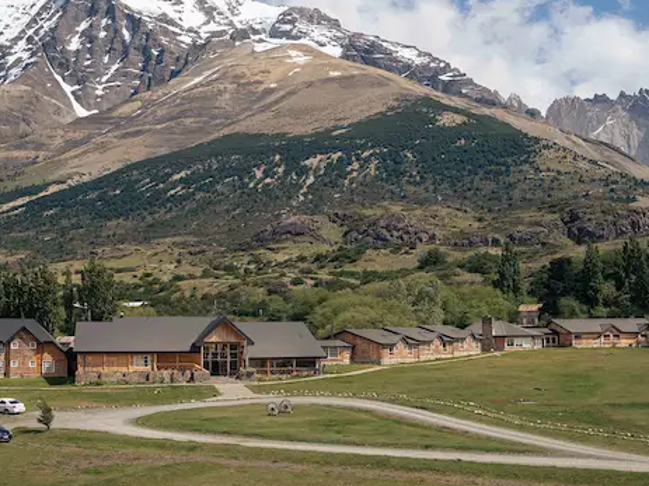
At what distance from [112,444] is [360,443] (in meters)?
17.7

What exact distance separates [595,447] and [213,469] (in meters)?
27.1

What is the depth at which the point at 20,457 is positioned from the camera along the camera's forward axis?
196 feet

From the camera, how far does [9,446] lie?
211 feet

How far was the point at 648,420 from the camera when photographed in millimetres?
77419

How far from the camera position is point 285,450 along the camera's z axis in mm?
62413

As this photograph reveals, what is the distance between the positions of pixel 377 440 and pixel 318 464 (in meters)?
10.0

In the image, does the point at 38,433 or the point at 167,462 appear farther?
the point at 38,433

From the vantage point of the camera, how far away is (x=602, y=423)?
76856 mm

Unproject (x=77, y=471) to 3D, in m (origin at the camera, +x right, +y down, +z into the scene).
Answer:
(-15.11, 14.00, 55.70)

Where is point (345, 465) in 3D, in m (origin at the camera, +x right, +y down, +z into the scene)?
(1.26, 13.92, 57.62)

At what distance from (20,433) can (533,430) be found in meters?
40.2

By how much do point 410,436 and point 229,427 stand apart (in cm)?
1462

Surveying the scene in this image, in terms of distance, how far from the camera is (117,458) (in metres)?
59.7

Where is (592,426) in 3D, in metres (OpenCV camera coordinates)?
(21.59, 14.89, 75.74)

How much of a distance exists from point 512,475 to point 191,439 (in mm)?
24977

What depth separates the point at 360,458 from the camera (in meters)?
59.5

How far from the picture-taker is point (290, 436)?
6853cm

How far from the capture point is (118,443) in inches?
2586
